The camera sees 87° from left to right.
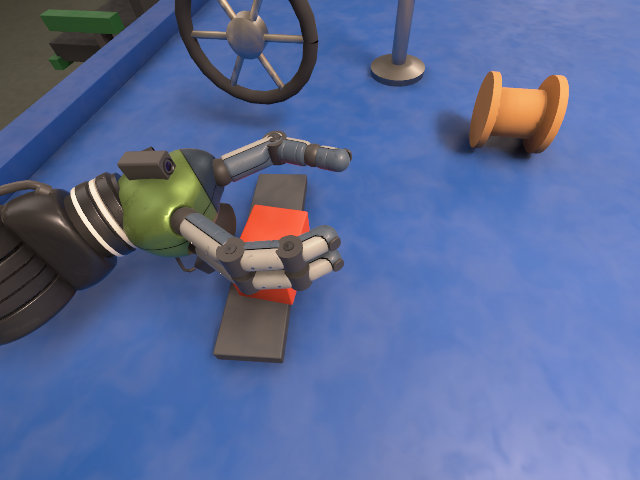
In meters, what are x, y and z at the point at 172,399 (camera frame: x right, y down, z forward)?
(-0.144, 0.156, 0.328)

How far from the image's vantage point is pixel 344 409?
0.315 meters

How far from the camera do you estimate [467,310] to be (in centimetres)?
36.6

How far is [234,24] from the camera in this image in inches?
16.87

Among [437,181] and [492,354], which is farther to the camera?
[437,181]

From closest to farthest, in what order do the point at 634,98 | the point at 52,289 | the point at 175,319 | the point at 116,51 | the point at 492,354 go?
the point at 52,289
the point at 492,354
the point at 175,319
the point at 634,98
the point at 116,51

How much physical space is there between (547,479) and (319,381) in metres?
0.205

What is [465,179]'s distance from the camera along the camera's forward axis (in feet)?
1.581

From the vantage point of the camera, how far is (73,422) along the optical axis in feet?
1.050

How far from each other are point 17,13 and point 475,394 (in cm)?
483.8

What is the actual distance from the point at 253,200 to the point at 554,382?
0.390 m

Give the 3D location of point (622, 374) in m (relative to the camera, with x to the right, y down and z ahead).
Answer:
(0.290, 0.129, 0.321)

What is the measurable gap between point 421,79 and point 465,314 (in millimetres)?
479

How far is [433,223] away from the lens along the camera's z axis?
1.438 ft

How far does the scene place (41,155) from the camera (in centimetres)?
54.2

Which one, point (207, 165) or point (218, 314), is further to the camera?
point (218, 314)

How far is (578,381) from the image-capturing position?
319 millimetres

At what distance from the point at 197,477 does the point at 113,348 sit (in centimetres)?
16.3

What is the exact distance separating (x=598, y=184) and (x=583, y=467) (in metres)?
0.364

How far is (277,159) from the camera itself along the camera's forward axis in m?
0.272

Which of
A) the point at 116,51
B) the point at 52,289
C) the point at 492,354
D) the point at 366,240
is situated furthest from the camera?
the point at 116,51

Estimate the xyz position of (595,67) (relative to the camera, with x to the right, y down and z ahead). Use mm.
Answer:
(524, -328, 637)

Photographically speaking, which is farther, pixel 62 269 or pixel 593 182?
pixel 593 182
